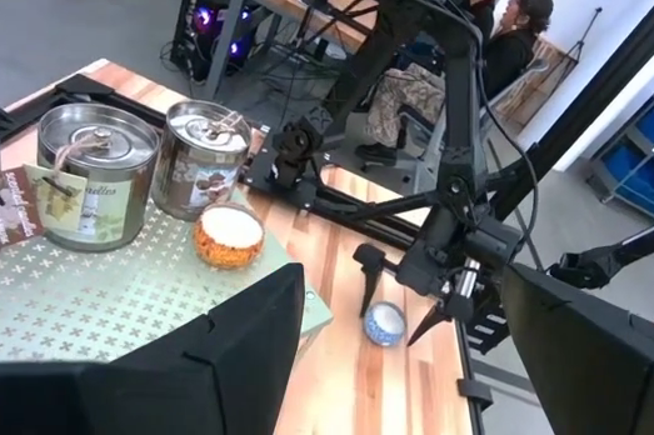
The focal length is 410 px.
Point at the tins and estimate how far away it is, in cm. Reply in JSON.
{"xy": [91, 173], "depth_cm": 28.0}
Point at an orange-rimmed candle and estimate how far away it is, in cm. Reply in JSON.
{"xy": [228, 235], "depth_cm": 37.1}
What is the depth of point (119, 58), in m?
2.40
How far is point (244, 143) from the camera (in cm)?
39.1
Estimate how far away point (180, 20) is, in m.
2.45
